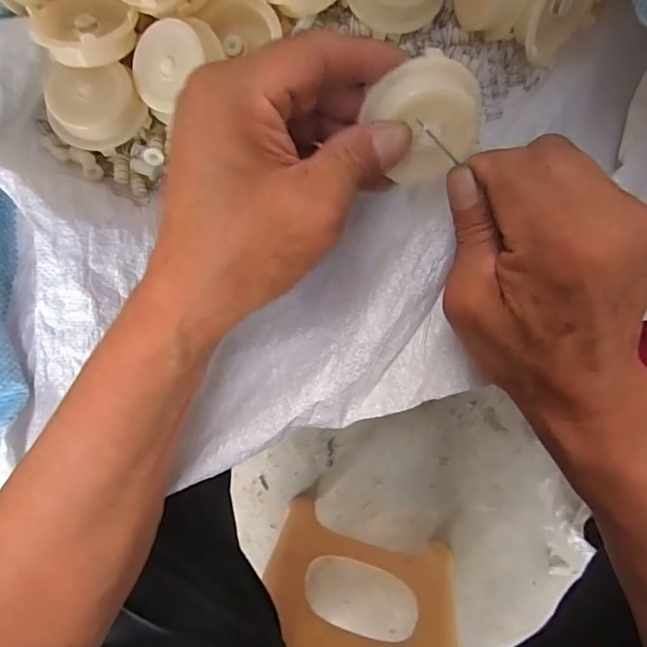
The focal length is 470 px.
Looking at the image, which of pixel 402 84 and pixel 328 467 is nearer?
pixel 402 84

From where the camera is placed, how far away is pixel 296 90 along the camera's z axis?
18.1cm

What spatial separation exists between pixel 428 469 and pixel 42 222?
863 mm

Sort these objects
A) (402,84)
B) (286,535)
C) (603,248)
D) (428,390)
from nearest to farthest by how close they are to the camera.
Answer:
(603,248)
(402,84)
(428,390)
(286,535)

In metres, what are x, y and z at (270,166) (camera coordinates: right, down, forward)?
(-0.021, -0.061, 0.182)

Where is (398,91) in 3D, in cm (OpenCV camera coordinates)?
(3.3, -10.1, 20.5)

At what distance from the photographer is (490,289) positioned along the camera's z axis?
19.9 cm

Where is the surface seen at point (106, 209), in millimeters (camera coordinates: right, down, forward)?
(-129, -68, 279)

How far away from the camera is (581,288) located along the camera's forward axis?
179mm

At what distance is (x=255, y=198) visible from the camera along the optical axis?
17.4 cm

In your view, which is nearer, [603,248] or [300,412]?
[603,248]

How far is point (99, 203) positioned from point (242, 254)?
14.9 centimetres

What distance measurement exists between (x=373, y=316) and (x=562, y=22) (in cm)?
19.9

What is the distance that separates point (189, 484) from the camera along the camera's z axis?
290mm

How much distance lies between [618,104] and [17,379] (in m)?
0.390

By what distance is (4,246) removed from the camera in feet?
1.029

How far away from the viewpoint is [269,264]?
0.607 feet

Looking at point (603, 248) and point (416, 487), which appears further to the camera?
point (416, 487)

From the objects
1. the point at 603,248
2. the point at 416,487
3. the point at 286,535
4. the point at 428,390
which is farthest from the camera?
the point at 416,487

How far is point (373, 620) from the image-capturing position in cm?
93.5

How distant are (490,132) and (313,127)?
116 millimetres

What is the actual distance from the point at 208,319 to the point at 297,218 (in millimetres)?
55

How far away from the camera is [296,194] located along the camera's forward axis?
18.2cm
